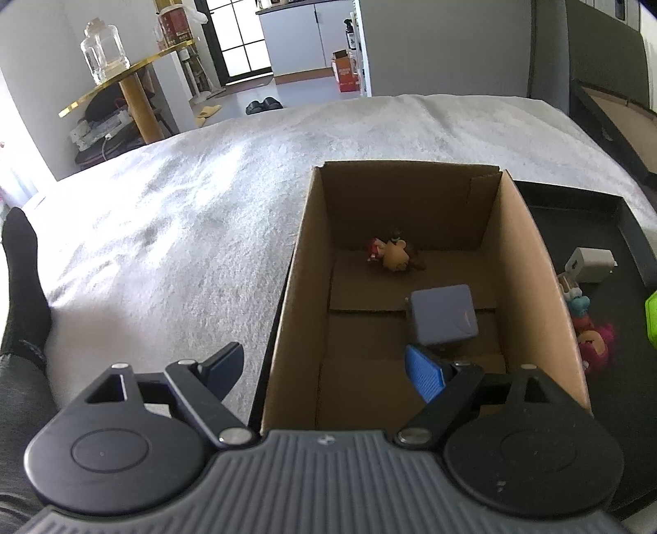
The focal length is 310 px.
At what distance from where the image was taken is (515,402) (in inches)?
2.61

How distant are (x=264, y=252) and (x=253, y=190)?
14.1cm

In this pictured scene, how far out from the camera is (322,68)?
7.135 ft

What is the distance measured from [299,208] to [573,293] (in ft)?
0.992

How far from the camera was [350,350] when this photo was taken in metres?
0.221

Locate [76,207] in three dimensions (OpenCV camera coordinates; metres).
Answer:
(-0.610, -0.162, 0.554)

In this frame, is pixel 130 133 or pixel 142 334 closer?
pixel 142 334

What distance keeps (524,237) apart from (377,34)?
1.431 m

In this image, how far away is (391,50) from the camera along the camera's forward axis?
114.4 centimetres

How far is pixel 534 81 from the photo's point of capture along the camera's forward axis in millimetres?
1094

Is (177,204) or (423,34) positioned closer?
(177,204)

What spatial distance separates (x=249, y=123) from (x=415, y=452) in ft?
2.263

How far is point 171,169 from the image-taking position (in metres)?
0.531

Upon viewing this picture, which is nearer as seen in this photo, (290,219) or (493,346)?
(493,346)

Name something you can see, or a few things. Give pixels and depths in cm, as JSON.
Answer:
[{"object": "blue cube", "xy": [444, 315], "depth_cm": 18.1}]

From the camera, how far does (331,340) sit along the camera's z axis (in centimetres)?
22.8

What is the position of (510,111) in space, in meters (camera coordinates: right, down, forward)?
(0.370, -0.322, 0.464)

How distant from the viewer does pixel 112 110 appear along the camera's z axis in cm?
111.3
